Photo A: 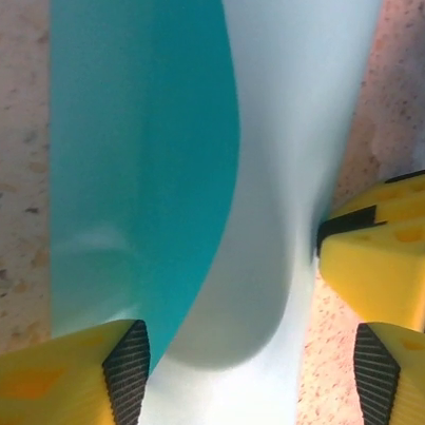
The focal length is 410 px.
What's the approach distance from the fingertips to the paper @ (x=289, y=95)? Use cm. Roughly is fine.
5 centimeters ahead.
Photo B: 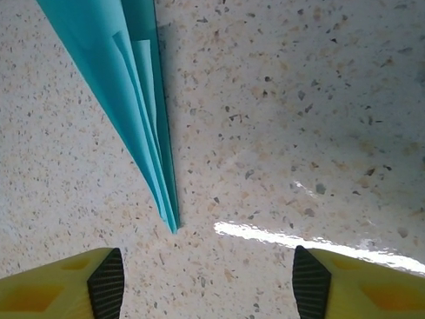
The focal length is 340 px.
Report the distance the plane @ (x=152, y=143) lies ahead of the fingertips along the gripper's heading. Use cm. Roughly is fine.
About 7 centimeters, forward only.
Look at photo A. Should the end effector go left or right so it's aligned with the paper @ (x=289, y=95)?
From what I can see, right.
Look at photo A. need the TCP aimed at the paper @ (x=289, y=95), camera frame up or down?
Up, toward the paper @ (x=289, y=95).
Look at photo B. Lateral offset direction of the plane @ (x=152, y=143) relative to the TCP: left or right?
I'd say left.
